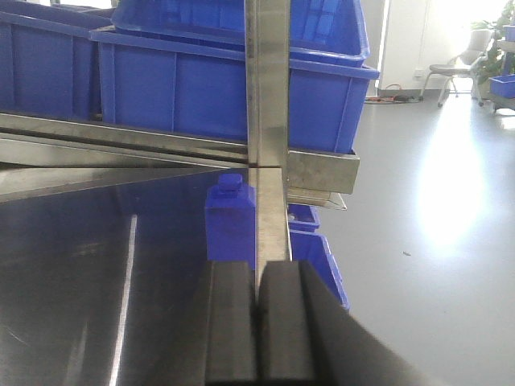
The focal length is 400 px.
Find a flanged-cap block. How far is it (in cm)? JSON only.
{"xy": [232, 220], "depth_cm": 35.7}
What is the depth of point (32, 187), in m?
0.565
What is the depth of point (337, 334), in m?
0.081
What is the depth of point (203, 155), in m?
0.674
